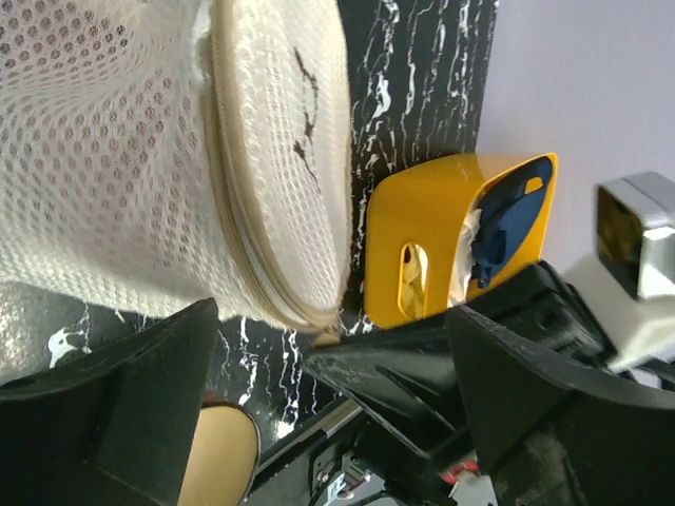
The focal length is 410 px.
Query: Is the tan zip at (249, 247) at a distance of less than 2cm from the tips of the gripper fingers? Yes or no?
Result: No
Query: In 3D, how far are the fingertips from the yellow basket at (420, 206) in cm? Roughly is fine. Leave out the unit.
Result: 26
